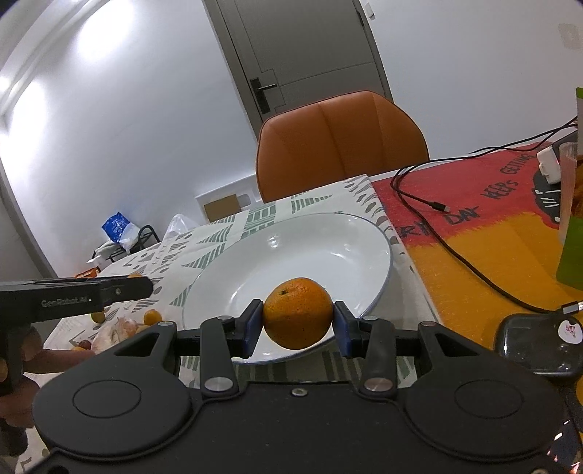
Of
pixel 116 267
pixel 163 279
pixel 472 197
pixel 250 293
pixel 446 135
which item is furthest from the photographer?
pixel 446 135

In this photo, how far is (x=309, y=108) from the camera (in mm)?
737

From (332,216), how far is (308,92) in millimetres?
1433

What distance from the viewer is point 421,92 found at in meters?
1.054

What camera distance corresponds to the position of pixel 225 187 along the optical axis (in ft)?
5.586

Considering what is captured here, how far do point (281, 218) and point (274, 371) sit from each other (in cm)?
27.0

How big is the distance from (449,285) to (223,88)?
5.465 ft

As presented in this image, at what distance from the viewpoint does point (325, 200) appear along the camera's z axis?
447 millimetres

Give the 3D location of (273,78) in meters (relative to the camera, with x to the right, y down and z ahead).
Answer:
(-0.152, -0.966, 1.407)

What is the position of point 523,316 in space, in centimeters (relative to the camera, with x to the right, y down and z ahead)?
(15.2, 5.1, 13.3)

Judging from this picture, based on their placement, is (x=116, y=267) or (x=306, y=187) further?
(x=306, y=187)

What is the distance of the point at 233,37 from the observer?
4.137ft

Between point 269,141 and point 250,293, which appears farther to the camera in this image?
point 269,141

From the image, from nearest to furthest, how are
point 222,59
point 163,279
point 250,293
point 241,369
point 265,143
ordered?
point 241,369 → point 250,293 → point 163,279 → point 265,143 → point 222,59

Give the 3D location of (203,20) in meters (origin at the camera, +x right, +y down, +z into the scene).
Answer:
(-0.591, -1.369, 1.186)

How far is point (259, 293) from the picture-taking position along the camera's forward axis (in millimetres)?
285

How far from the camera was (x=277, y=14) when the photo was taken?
3.925ft

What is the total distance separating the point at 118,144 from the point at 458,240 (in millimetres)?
2081

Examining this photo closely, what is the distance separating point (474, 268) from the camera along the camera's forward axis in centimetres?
20.9

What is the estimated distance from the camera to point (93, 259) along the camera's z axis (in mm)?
1718

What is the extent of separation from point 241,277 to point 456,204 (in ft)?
0.955

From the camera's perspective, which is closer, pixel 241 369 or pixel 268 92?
pixel 241 369

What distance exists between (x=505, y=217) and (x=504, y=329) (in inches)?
7.41
